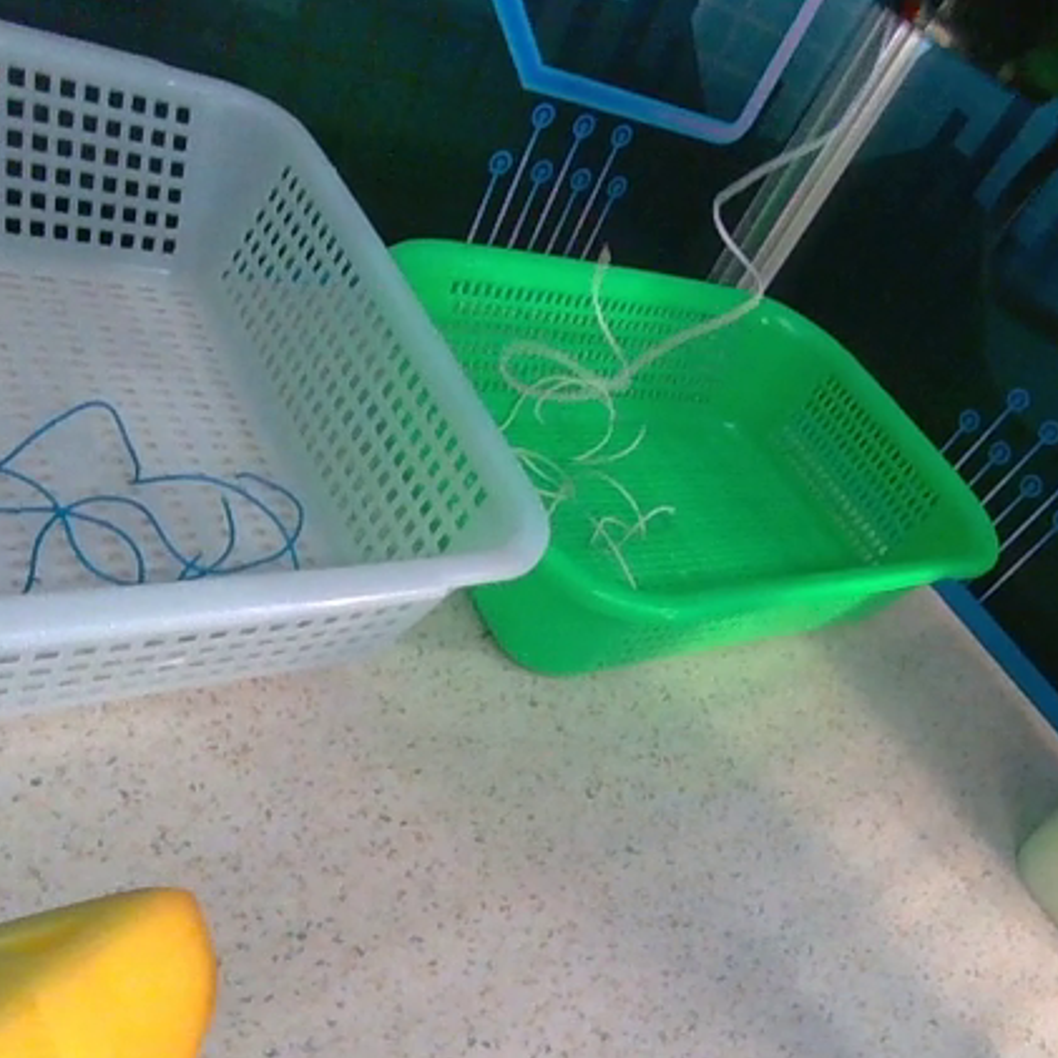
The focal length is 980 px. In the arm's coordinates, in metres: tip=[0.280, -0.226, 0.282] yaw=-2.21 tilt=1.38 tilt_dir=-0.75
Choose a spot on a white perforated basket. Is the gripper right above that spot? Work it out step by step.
White perforated basket: pixel (353, 365)
Going straight down, the gripper lands: below the picture
Error right in the picture ~ -0.079 m
Error up in the picture ~ 0.376 m
Picture right, in the arm's axes = (cos(yaw), sin(yaw)) = (cos(-2.21), sin(-2.21)) = (-0.597, -0.803)
Picture up, in the arm's axes = (-sin(yaw), cos(yaw)) = (0.803, -0.597)
Move = error right * picture right + error up * picture up = -0.079 * (-0.597, -0.803) + 0.376 * (0.803, -0.597) = (0.349, -0.161) m
Target = tip + move = (0.280, -0.226) + (0.349, -0.161) = (0.629, -0.387) m
Length of the move = sqrt(0.349**2 + (-0.161)**2) = 0.384 m
Lined up (within 0.02 m)? 0.384 >= 0.02, so no
